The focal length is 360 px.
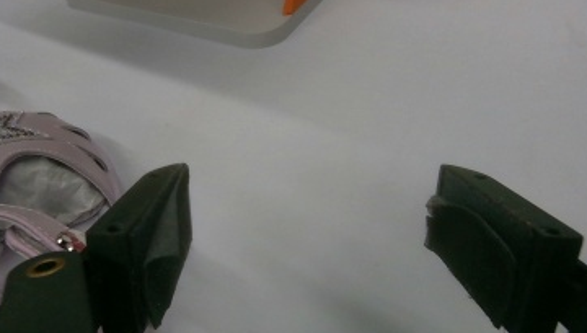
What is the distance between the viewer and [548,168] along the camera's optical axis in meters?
0.173

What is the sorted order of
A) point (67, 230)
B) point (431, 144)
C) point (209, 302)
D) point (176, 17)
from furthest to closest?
1. point (176, 17)
2. point (431, 144)
3. point (209, 302)
4. point (67, 230)

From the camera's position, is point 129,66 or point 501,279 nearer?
point 501,279

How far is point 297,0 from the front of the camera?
0.258 metres

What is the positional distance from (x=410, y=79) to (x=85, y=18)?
28.3cm

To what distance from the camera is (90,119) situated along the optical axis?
218 mm

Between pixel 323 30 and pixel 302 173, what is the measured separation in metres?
0.135

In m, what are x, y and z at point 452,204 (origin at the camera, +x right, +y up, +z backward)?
(0.040, -0.010, -0.092)

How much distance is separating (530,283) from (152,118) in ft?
0.665

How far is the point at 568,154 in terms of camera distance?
17.8 centimetres

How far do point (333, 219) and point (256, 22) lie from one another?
170mm

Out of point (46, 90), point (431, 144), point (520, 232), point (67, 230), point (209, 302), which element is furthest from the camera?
point (46, 90)

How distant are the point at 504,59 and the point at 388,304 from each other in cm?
17.9

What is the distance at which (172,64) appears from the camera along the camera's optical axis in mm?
249

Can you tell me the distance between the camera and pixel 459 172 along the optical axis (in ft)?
0.302

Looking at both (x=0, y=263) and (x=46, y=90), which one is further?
(x=46, y=90)

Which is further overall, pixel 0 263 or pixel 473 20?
pixel 473 20

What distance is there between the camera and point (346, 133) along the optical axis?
0.642ft

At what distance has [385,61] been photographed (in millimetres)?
234

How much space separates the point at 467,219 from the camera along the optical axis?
86 millimetres

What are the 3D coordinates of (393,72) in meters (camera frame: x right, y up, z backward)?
(0.063, 0.060, -0.226)

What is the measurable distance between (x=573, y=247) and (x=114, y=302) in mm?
85

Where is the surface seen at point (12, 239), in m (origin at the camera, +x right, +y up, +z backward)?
(-0.081, -0.021, -0.099)
